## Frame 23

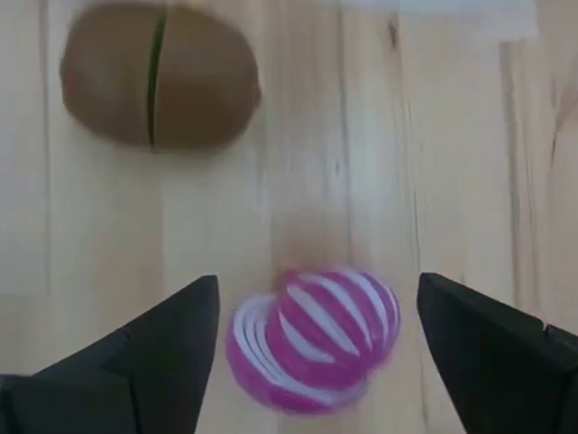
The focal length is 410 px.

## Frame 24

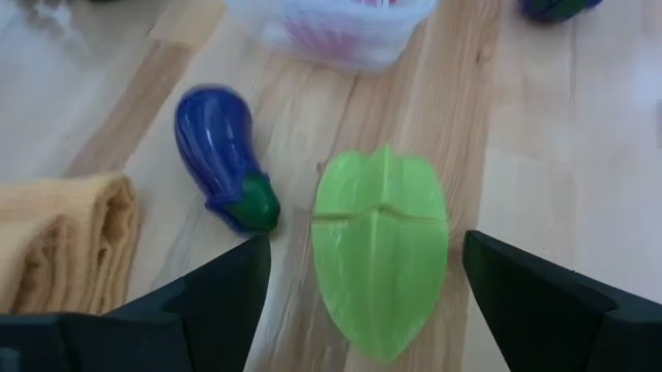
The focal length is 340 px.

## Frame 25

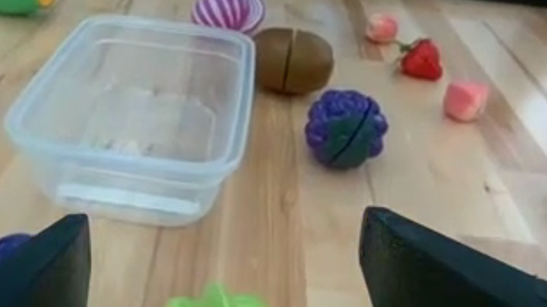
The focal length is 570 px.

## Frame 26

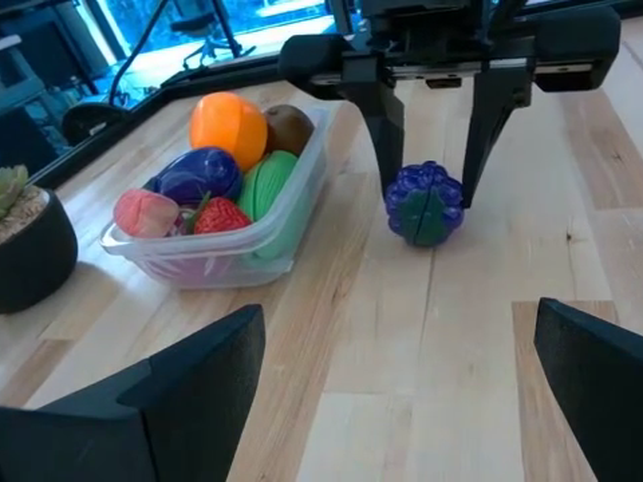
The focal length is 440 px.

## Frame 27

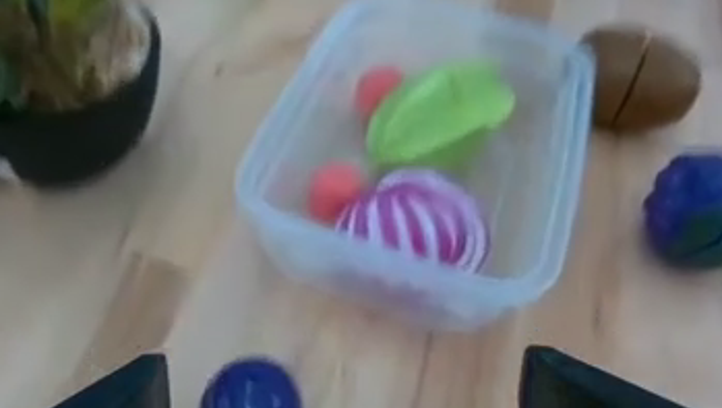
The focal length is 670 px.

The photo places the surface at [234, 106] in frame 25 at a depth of 0.327 m.
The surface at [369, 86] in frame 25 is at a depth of 0.487 m.
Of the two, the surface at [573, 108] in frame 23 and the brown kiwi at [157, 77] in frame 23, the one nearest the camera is the brown kiwi at [157, 77] in frame 23.
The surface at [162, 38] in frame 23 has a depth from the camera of 0.125 m.
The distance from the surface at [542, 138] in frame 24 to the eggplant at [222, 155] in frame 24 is 0.161 m.
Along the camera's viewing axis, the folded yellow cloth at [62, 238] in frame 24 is 0.125 m out.
